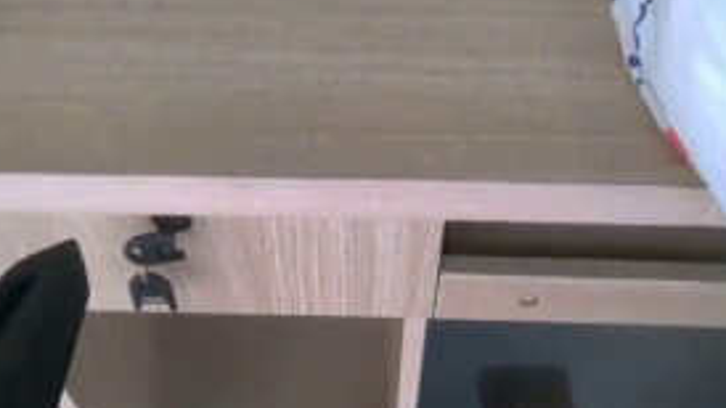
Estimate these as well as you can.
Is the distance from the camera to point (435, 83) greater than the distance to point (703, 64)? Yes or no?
yes

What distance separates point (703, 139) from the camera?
roughly 36.9 cm

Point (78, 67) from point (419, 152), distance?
roughly 18.3 cm

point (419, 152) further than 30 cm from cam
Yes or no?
yes

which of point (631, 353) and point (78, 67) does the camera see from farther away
point (631, 353)

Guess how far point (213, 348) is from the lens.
roughly 101.1 cm

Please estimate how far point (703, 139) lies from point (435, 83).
roughly 13.9 cm

